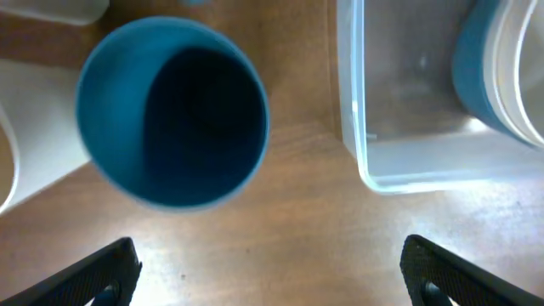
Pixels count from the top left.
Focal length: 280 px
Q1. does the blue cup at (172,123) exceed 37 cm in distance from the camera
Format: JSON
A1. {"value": false}

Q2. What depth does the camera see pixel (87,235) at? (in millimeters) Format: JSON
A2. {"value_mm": 332}

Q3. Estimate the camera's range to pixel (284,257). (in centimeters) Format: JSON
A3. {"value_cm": 34.3}

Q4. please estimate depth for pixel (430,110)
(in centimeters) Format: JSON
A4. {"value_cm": 29.6}

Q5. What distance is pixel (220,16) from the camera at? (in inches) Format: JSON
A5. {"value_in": 10.6}

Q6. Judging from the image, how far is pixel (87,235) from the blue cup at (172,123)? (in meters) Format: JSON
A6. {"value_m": 0.214}

